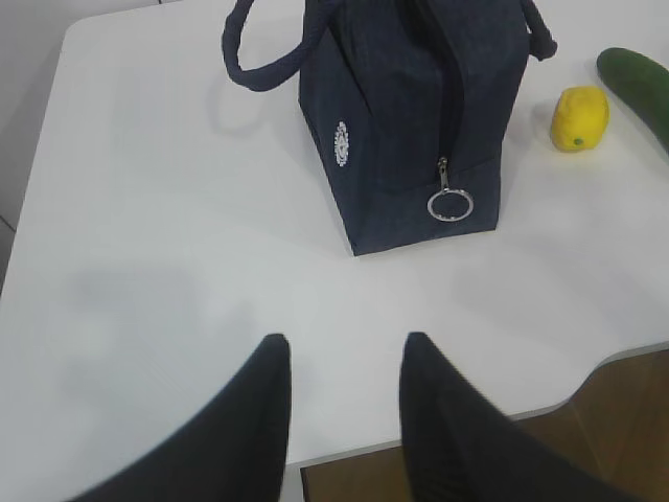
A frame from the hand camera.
Input: Is the gap between the camera and pixel column 116, row 60 smaller than 0.4 m? Format: JSON
Output: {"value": false}
Input: What depth would a depth sensor at the camera report for pixel column 430, row 210? Give it in meters. Format: JSON
Output: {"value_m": 0.380}
Input: In the actual world, pixel column 444, row 468 is how far from pixel column 521, row 211? Give it in meters. Format: JSON
Output: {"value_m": 0.395}
Input: For this image, determine the depth of pixel column 24, row 437. Give it in meters. Format: JSON
Output: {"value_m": 0.377}
Input: What's the distance to pixel column 191, row 432 from the camera position? Give it in meters. Format: JSON
Output: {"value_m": 0.078}
Input: Quick one: pixel column 521, row 211 nearer the lens than pixel column 444, row 468? Format: JSON
Output: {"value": false}
